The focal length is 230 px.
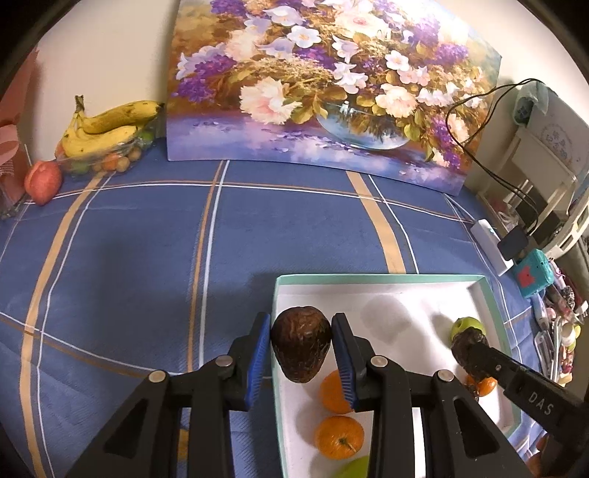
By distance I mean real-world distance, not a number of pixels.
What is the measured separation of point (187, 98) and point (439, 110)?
411mm

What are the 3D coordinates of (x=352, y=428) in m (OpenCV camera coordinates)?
(0.038, 0.117, 0.120)

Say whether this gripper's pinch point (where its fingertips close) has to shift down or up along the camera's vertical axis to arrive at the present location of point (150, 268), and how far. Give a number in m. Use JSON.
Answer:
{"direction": "up", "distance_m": 0.026}

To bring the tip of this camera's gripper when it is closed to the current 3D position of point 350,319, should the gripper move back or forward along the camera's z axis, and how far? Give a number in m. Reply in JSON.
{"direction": "forward", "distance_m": 0.069}

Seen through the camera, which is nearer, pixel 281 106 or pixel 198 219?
pixel 198 219

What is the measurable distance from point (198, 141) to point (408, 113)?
338 millimetres

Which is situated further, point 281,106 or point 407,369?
point 281,106

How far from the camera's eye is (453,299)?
0.239m

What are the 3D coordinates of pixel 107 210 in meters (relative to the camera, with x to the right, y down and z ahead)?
(-0.247, -0.063, 0.211)

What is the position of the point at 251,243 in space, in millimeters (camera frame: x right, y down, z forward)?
(-47, -15, 225)

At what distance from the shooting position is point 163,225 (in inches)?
8.53

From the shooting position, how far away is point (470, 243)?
0.326 m

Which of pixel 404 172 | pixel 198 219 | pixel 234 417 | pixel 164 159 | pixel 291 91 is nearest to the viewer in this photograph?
pixel 234 417

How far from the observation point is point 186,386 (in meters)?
0.065

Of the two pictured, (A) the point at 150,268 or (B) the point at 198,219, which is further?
(B) the point at 198,219

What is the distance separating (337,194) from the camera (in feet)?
0.993

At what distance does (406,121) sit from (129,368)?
48.4cm

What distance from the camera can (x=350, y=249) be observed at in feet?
0.804

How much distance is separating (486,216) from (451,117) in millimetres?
288

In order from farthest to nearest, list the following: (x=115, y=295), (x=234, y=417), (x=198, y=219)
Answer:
(x=198, y=219), (x=115, y=295), (x=234, y=417)

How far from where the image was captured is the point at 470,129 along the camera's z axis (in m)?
0.300

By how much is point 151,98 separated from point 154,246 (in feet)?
0.986

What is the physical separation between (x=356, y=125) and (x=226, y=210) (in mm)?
237

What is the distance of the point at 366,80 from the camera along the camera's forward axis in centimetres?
24.6

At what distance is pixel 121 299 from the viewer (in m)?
0.162

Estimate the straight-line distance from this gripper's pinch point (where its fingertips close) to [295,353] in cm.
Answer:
2.7

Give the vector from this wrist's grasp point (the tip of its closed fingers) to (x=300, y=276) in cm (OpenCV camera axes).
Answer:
(0.2, -2.0, 5.3)
